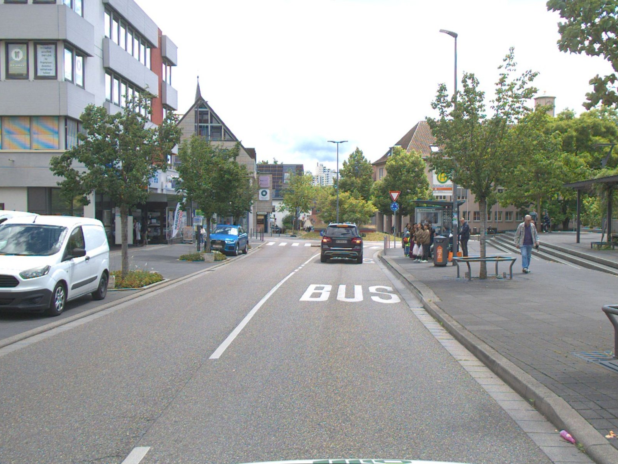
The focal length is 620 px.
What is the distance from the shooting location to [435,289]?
47.4ft

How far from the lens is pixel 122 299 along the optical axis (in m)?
14.1

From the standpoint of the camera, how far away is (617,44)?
6178mm

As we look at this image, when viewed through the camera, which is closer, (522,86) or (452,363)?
(452,363)

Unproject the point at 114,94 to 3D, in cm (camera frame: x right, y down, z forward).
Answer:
(-1216, -817, 3943)

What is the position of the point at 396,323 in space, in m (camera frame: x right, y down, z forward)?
(1.44, 1.44, 10.26)

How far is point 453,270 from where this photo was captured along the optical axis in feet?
68.5

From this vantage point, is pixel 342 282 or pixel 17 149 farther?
pixel 17 149

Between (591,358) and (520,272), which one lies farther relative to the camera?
(520,272)

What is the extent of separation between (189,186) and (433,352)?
73.7ft

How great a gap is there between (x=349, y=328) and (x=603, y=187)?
57.3ft

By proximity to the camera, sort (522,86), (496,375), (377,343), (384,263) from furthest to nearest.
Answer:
(384,263) → (522,86) → (377,343) → (496,375)

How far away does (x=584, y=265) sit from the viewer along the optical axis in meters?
20.6

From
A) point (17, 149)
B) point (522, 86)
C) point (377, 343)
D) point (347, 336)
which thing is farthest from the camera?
point (17, 149)

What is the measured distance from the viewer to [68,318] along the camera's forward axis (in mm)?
11082

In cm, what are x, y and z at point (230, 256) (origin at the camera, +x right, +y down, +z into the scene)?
(-438, 131, 3493)

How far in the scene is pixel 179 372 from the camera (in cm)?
686

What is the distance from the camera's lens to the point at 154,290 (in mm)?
16295

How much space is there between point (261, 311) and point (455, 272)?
32.6ft

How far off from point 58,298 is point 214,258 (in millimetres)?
18213

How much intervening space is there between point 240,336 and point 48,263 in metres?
4.17

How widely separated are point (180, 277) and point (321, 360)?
45.6 feet

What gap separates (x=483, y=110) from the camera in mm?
17071
